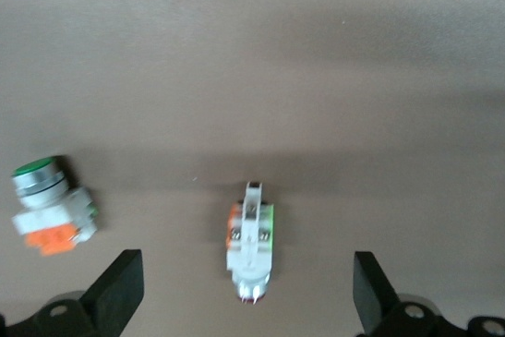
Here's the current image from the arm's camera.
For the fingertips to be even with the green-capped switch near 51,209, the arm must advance 7.4 centimetres.
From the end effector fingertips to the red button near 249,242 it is 7.1 centimetres.
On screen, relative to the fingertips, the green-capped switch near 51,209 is higher.
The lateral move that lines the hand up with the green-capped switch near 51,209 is 13.7 centimetres to the left.
